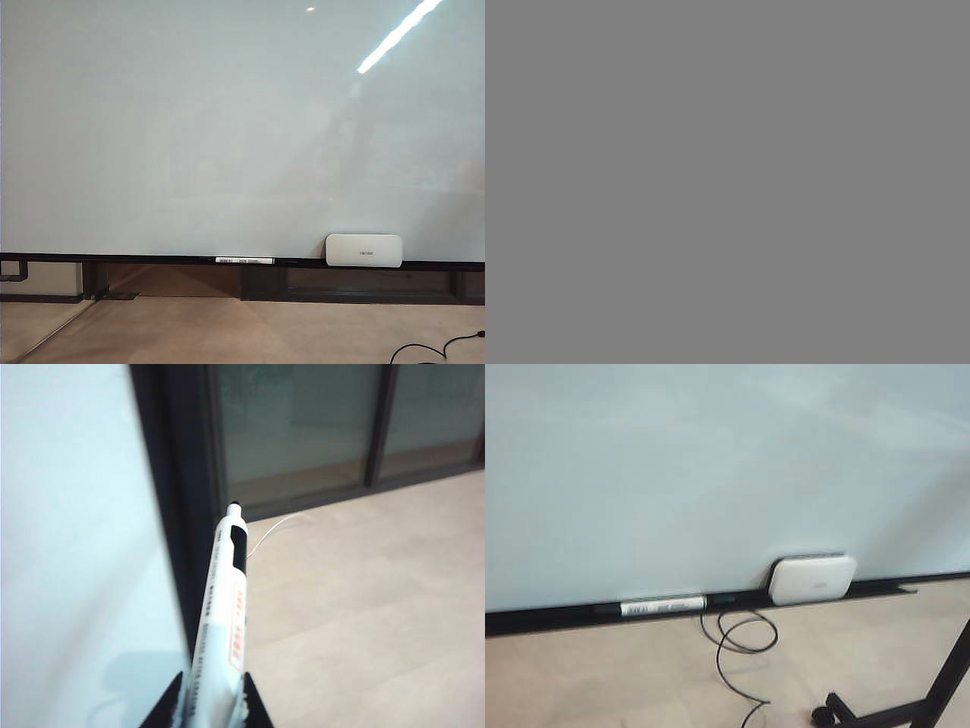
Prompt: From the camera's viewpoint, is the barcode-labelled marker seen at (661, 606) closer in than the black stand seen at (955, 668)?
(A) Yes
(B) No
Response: A

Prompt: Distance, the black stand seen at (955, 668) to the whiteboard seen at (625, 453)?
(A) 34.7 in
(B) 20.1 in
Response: A

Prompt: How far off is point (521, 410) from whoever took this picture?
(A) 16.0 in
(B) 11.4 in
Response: A

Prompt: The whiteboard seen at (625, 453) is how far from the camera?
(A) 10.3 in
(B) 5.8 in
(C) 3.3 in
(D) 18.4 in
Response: D

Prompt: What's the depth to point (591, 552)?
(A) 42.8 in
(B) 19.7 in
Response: B

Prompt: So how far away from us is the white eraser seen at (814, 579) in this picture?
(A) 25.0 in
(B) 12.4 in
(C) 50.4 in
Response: A

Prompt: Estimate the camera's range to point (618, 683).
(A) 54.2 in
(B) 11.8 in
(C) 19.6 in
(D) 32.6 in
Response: A

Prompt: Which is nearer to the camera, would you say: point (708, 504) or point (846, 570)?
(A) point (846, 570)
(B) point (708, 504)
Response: B

